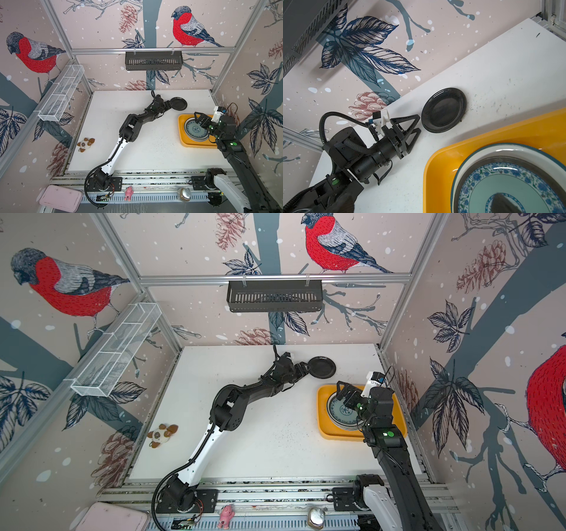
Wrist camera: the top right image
Input: Along the tool's pointing axis, how far past the tip is the yellow plastic bin at (439, 192)?
Output: 13.9 centimeters.
Input: How far does the TCP still need to travel forward to reach the level of the black plate at (444, 110)?
Output: 34.0 centimeters.
Input: Is the yellow plastic bin at (439, 192) to your left, gripper-wise?
Output: No.
